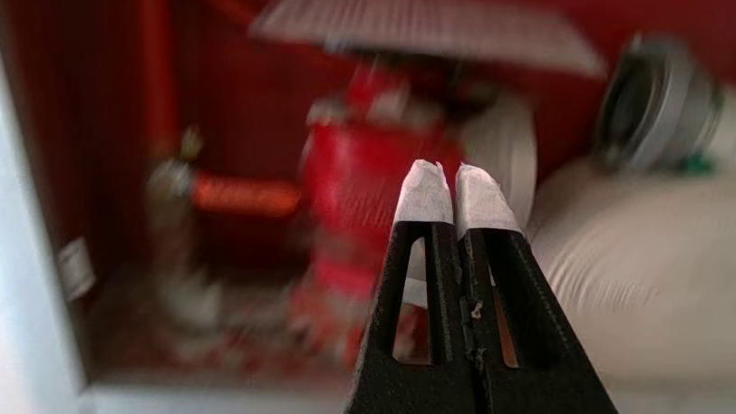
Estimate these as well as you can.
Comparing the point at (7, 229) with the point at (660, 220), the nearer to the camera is the point at (7, 229).
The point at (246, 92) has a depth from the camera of 0.489 meters.
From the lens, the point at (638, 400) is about 0.456 meters away.
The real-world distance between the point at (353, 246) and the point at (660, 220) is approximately 0.223 meters.
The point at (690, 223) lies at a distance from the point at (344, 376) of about 0.283 meters.
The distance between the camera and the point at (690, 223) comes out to 0.417 meters.
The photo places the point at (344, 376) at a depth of 0.466 meters.
